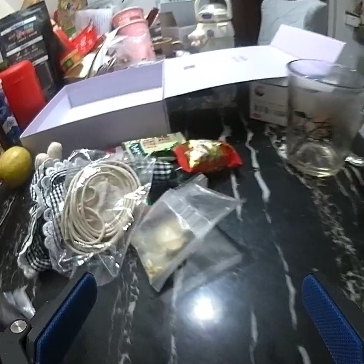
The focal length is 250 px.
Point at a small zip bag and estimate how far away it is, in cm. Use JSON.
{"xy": [180, 230], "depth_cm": 18.5}
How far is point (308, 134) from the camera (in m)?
0.22
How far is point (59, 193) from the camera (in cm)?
19.6
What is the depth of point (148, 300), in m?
0.17
